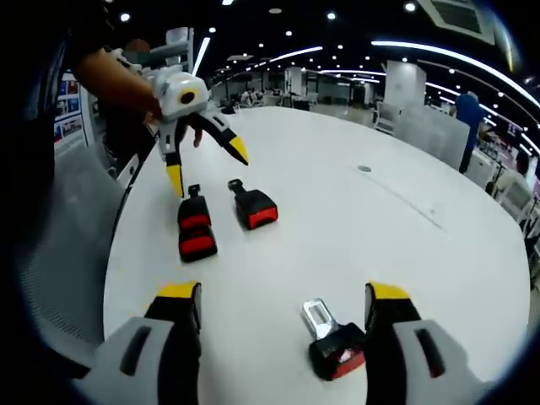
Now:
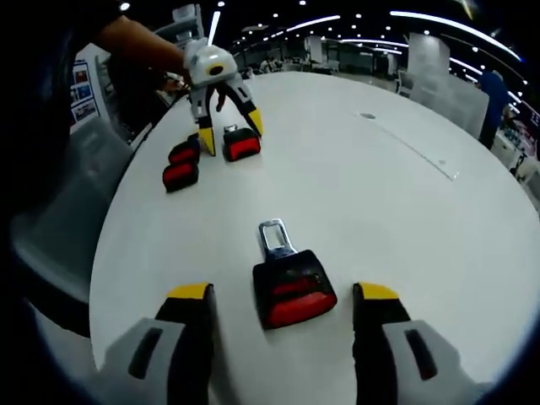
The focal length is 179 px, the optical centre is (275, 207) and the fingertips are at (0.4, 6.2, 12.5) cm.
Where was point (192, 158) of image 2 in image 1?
[206, 224]
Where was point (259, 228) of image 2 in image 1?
[302, 307]
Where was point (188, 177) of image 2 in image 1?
[209, 250]
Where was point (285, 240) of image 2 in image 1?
[328, 315]
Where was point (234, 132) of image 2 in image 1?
[243, 193]
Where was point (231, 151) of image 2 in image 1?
[250, 219]
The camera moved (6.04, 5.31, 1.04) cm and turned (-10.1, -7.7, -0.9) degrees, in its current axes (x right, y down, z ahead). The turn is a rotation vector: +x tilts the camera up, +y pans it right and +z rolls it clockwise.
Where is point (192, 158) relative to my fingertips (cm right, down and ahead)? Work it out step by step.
Match in image 1: (206, 224)
Lens distortion: too large to triangulate
Estimated depth: about 24.5 cm
Right of the camera: about -12.6 cm
Down from the camera: about -7.6 cm
From the fingertips = (right, down, depth) - fingertips = (-12.6, -7.6, 24.5) - (0.4, 6.2, 12.5) = (-13.0, -13.8, 12.0) cm
Between the fingers? no
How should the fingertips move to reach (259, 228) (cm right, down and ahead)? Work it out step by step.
Match in image 1: (302, 307)
Lens distortion: significant, but it mostly cancels in the depth
Without the rotation = (302, 307) rotated by (10.1, 7.7, 0.9) degrees = (323, 272)
Disparity in x = 323 - 259 = 64 px
Pixels from centre = 323 - 275 = 48 px
Depth = (focal length * move right - pixels from centre * move ahead) / disparity = (179 * 6.04 - 48 * 1.04) / 64 = (1081.16 - 49.92) / 64 = 1031.24 / 64 = 16.1 cm
Right of the camera = (x - centre x) * depth / focal length = (259 - 275) * 16.1 / 179 = -1.4 cm
Down from the camera = (y - centre y) * depth / focal length = (228 - 207) * 16.1 / 179 = 1.9 cm
From the fingertips = (right, down, depth) - fingertips = (-1.4, 1.9, 16.1) - (0.4, 6.2, 12.5) = (-1.8, -4.3, 3.6) cm
Between the fingers? no
